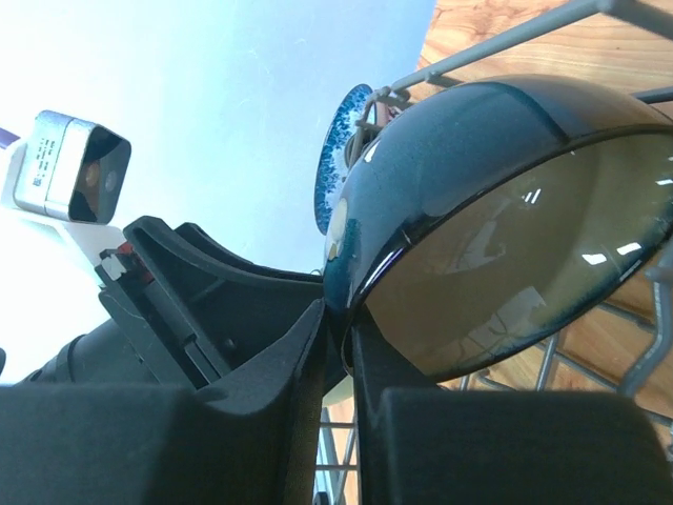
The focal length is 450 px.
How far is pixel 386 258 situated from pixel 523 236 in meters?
0.079

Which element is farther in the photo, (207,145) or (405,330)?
(207,145)

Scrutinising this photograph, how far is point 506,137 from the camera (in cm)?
10.0

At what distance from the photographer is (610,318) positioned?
17.8 cm

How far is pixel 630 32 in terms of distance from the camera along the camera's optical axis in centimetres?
18.7

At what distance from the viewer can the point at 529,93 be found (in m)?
0.108

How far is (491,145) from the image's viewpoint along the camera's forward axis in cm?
10.0

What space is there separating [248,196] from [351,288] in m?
0.432

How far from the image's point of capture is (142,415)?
3.3 cm

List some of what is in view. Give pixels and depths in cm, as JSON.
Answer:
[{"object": "teal bowl", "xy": [506, 210], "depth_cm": 15.7}]

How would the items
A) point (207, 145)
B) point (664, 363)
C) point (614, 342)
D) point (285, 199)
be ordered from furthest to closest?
point (285, 199), point (207, 145), point (614, 342), point (664, 363)

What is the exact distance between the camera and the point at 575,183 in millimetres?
147

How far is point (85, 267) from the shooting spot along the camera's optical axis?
0.595 feet

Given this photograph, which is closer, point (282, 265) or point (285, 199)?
point (285, 199)

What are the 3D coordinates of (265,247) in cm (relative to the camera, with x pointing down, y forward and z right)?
(-0.6, 56.6, -8.7)

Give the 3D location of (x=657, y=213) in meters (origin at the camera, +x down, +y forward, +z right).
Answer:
(-0.013, 0.140, 0.104)

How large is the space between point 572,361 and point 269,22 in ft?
1.335

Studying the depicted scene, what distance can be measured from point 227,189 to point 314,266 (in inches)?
5.81
